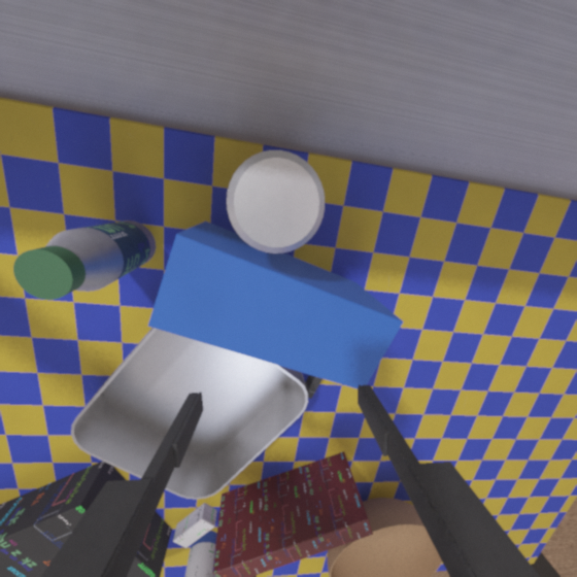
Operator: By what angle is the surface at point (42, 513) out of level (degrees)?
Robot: 90
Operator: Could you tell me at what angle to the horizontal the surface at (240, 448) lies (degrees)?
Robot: 90
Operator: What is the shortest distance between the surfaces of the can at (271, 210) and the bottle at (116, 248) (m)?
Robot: 0.090
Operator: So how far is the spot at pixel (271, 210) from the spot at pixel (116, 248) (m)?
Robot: 0.129
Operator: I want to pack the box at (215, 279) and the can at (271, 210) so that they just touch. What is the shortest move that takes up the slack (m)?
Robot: 0.014
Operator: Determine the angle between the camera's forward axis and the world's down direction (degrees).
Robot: 20
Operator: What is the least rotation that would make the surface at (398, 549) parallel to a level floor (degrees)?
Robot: 46
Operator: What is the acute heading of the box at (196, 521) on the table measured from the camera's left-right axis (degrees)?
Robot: 41
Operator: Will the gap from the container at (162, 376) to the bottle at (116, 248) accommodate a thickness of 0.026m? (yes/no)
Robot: yes
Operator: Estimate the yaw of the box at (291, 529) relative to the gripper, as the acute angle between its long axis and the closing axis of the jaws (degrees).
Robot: 16
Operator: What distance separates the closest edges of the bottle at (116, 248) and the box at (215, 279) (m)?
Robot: 0.036
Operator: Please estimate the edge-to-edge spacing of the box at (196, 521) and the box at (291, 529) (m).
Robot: 0.018
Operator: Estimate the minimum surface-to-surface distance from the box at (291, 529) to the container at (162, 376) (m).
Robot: 0.075
